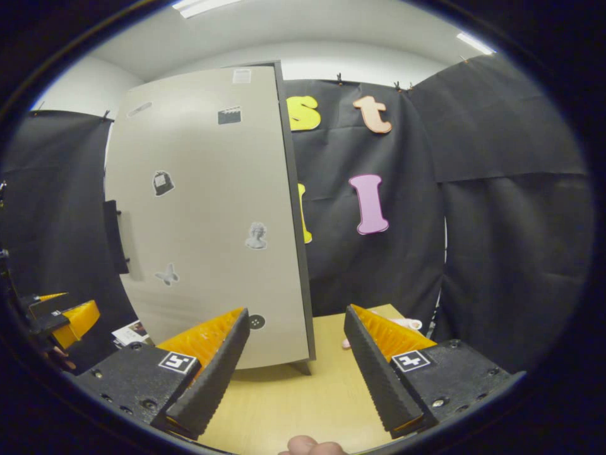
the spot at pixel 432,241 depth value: 86.0 cm
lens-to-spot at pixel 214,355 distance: 7.8 cm
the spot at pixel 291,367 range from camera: 44.2 cm
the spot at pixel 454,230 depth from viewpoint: 79.4 cm
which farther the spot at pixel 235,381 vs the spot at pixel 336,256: The spot at pixel 336,256
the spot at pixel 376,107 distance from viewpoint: 93.1 cm
